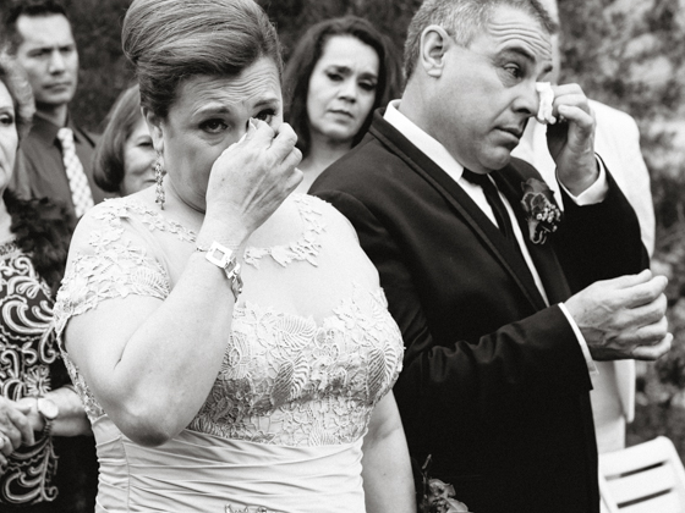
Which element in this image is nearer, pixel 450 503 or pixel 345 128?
pixel 450 503

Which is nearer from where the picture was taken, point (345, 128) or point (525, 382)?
point (525, 382)

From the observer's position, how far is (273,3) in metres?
6.30

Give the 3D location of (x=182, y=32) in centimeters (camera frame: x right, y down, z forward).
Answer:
(-31, -44, 239)

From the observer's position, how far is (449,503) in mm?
2770

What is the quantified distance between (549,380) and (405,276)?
42 centimetres

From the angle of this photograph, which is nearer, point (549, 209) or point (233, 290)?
point (233, 290)

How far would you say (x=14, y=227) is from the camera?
3795mm

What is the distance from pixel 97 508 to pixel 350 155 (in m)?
1.19

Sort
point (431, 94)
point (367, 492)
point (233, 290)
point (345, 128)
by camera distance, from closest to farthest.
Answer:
point (233, 290) < point (367, 492) < point (431, 94) < point (345, 128)

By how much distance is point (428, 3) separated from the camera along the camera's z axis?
335 centimetres

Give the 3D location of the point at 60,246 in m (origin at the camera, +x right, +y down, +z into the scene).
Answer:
(-0.88, -0.03, 3.80)

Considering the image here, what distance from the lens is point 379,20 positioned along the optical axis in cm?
592

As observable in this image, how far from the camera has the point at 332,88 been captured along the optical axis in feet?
16.1

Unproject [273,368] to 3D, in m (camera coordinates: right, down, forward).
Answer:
(-0.13, 0.22, 2.36)

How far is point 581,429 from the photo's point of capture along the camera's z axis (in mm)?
3141

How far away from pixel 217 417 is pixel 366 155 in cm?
107

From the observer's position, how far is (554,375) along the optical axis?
2.92 meters

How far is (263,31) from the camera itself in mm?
2485

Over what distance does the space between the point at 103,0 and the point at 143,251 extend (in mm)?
4282

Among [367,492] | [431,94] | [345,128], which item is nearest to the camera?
[367,492]

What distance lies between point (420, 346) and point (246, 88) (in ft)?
2.85

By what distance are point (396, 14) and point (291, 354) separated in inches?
151
